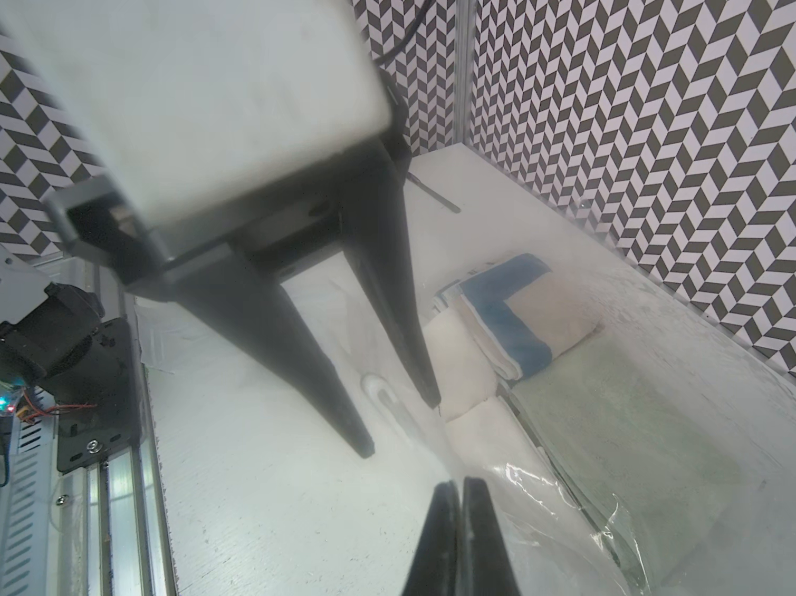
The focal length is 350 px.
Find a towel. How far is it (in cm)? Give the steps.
Position in the image: (526, 318)
Edge pixels: (491, 266), (555, 357)
Apparent size = sqrt((555 - 491)**2 + (357 - 266)**2) = 111 px
Actual size ~ 16.5 cm
Depth = focal length * actual size / apparent size = 350 * 16.5 / 111 = 52.0 cm
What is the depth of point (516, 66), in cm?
66.2
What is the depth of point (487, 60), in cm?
72.1
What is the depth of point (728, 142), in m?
0.432
